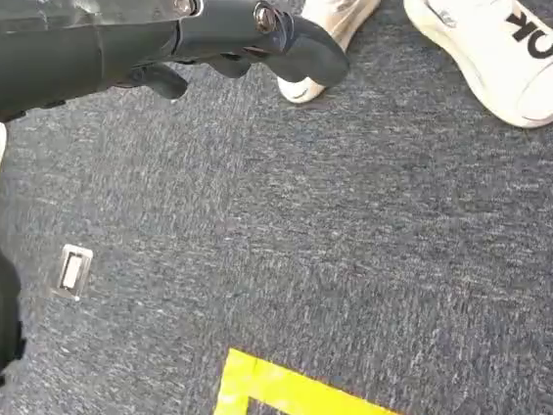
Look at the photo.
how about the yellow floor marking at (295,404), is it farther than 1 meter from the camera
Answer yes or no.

no

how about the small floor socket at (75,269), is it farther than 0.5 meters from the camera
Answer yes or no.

yes

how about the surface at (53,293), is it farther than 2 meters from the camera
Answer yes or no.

no

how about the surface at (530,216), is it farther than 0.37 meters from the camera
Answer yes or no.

yes

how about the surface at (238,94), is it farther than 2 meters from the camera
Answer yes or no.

no

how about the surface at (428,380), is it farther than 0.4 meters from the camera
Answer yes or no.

yes

